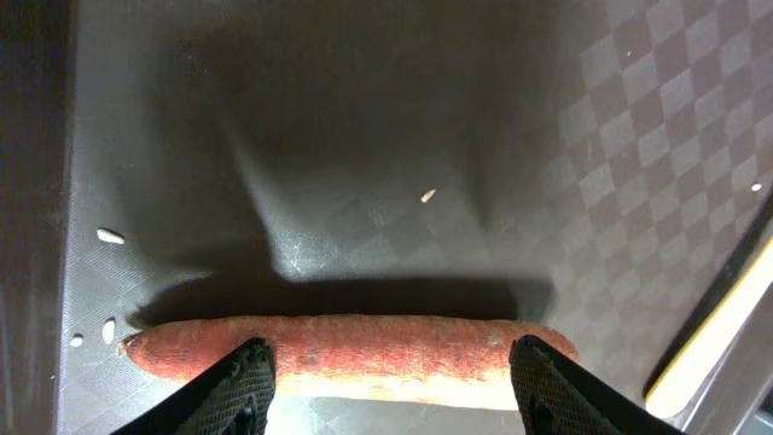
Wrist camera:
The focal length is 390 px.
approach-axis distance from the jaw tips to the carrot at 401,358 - 6 millimeters
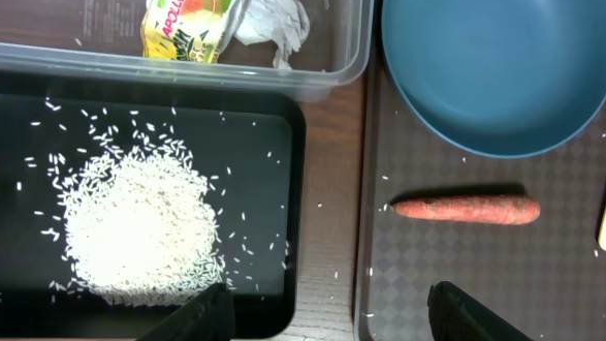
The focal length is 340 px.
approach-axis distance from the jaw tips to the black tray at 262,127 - 207 millimeters
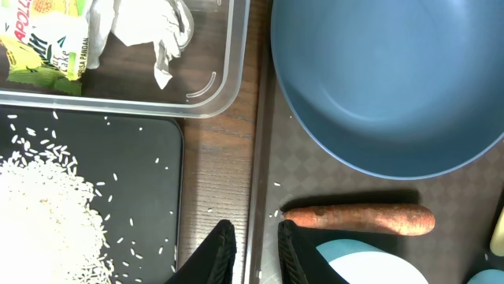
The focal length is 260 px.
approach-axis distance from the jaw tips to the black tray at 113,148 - 114 millimeters
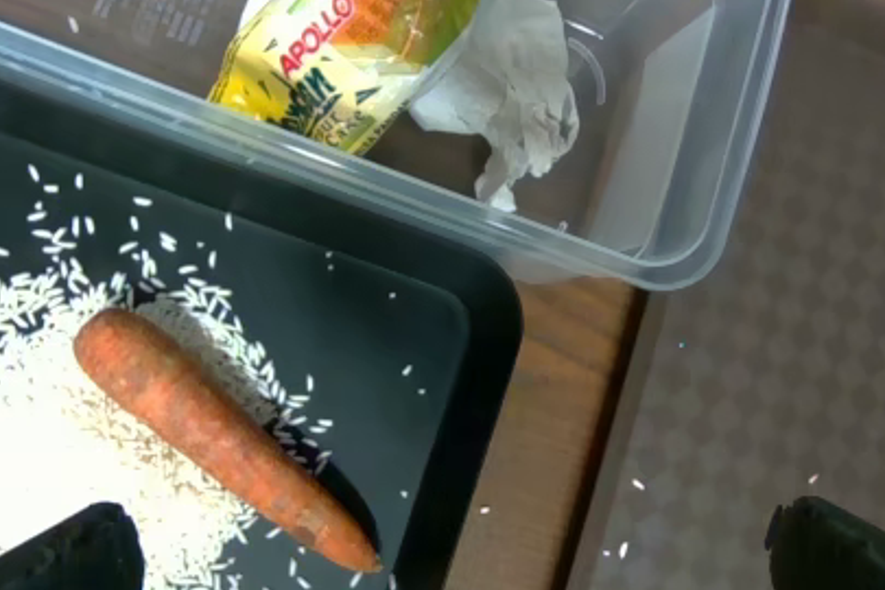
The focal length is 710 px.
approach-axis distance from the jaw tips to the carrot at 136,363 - 121 millimeters
